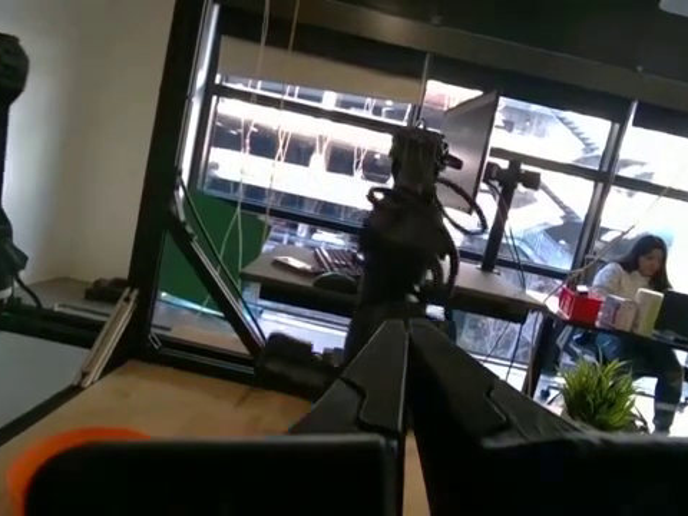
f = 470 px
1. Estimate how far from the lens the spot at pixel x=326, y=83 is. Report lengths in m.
3.508m or so.
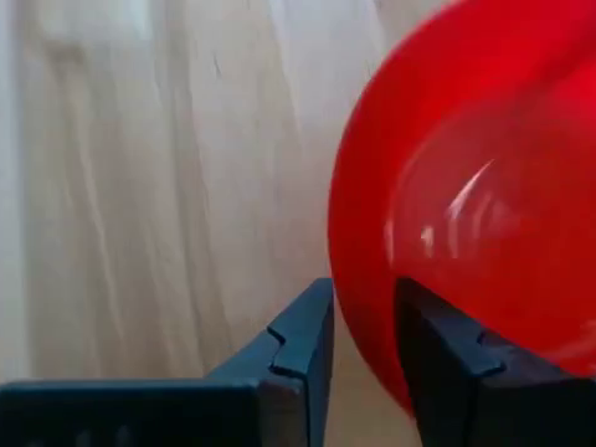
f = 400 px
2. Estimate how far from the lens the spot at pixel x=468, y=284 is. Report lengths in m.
0.121m or so.
